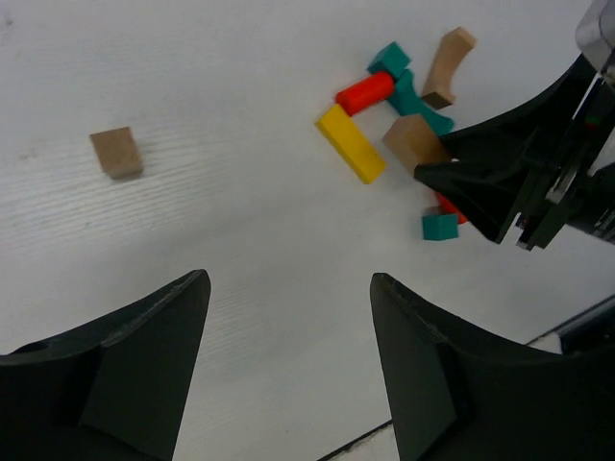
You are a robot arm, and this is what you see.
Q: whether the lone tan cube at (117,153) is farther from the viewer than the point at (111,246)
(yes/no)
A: No
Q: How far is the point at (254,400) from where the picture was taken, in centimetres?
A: It's roughly 32.9 centimetres from the lens.
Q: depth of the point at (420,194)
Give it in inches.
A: About 15.2 inches.
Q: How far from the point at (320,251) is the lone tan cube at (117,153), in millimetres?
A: Looks like 185 millimetres.
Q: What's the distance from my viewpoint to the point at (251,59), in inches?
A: Its depth is about 12.4 inches.
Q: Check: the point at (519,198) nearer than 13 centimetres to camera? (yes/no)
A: No
